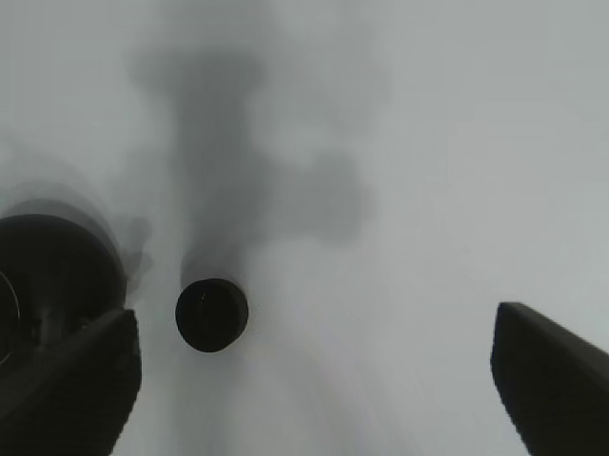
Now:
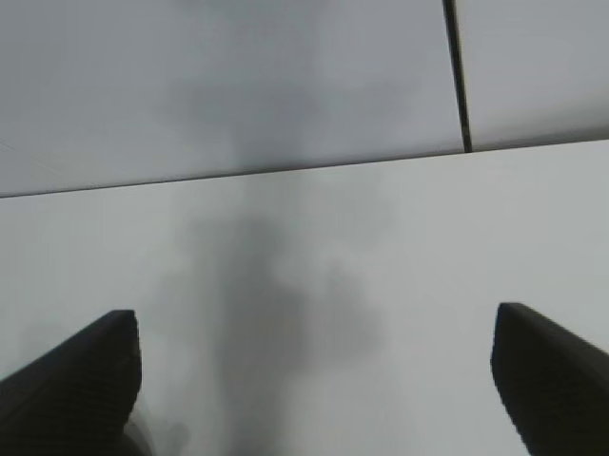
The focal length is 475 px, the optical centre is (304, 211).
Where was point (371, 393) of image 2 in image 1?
[357, 186]
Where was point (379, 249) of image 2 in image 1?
[374, 24]
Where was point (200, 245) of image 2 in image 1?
[159, 23]
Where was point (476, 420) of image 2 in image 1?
[466, 209]
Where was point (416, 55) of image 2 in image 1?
out of view
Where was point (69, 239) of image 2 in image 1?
[5, 19]
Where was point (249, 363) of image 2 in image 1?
[225, 157]
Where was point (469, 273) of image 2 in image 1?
[479, 51]
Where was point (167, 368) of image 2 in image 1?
[136, 163]
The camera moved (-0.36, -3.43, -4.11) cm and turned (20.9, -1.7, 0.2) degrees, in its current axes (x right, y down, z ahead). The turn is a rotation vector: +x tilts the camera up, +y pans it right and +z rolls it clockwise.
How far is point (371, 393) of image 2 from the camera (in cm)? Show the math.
Match in image 1: (357, 186)
Lens distortion: small
Without the rotation = (357, 186) rotated by (-20.9, 1.7, -0.2) degrees = (375, 364)
Disparity in y = 364 - 393 = -29 px
Pixels from centre = 364 - 211 = 153 px
Depth = (focal length × move down - pixels from centre × move ahead) / disparity = (475 × (-3.43) - 153 × (-4.11)) / (-29) = (-1629.25 - (-628.83)) / (-29) = -1000.42 / (-29) = 34.5 cm
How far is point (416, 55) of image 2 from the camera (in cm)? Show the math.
Match in image 1: out of view, so can't triangulate
Estimated depth ≈ 31.6 cm
